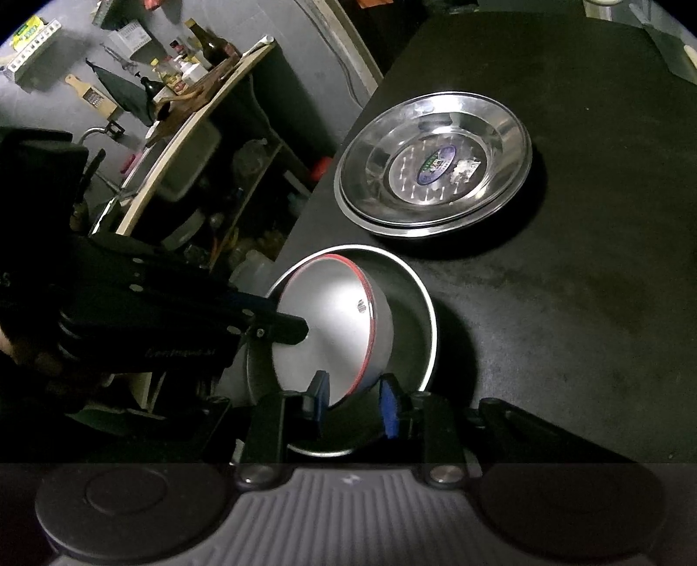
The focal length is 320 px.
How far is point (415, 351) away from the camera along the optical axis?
0.165m

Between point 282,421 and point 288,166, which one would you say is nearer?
point 282,421

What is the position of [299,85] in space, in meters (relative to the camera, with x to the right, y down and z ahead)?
(-0.198, -0.790, 0.997)

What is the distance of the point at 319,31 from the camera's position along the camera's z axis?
2.426ft

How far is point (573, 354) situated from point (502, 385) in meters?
0.052

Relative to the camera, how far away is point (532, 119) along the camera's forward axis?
248mm

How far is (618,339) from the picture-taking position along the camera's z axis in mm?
156

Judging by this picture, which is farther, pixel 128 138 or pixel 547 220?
pixel 128 138

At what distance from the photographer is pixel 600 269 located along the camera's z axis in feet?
0.582

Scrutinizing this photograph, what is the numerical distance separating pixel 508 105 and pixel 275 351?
12.84 inches

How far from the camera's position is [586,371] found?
161 millimetres

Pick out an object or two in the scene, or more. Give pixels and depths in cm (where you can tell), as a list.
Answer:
- grey bowl [428, 313]
- cluttered shelf [187, 74]: 90.0 cm

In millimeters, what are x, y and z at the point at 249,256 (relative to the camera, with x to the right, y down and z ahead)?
(-377, -159, 1141)

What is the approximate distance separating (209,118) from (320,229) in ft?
3.029

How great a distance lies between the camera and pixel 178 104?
86.2 centimetres

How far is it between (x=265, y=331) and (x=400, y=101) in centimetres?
33.0

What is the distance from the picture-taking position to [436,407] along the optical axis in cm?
8.6

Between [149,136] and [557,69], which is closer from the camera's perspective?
[557,69]
